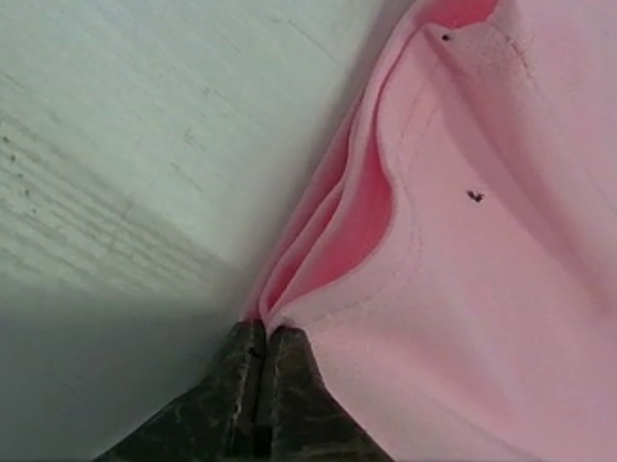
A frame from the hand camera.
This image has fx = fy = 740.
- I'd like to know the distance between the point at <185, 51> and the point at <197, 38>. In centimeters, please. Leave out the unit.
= 0.3
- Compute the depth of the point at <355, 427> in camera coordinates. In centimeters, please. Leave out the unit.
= 9.2
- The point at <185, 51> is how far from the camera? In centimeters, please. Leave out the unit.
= 13.4
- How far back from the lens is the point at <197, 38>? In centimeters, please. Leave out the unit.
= 13.5
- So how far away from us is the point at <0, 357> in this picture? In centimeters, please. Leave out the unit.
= 11.8
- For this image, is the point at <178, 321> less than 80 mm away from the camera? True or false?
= False.
